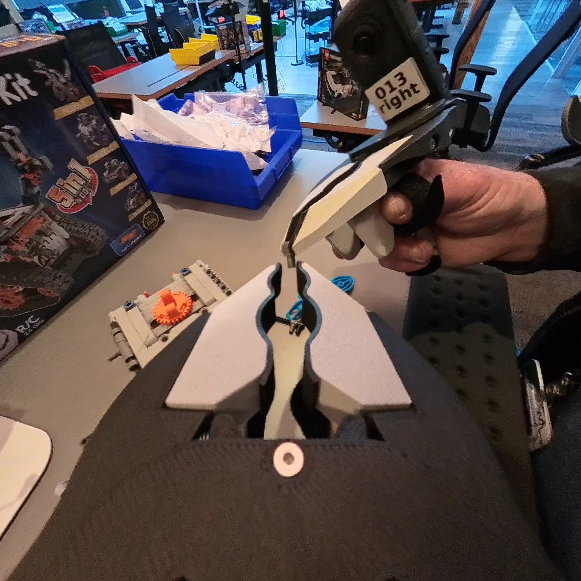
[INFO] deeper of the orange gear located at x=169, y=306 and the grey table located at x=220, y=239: grey table
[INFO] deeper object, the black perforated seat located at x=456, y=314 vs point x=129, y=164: point x=129, y=164
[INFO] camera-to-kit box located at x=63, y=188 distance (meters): 0.278
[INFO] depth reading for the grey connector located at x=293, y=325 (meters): 0.280
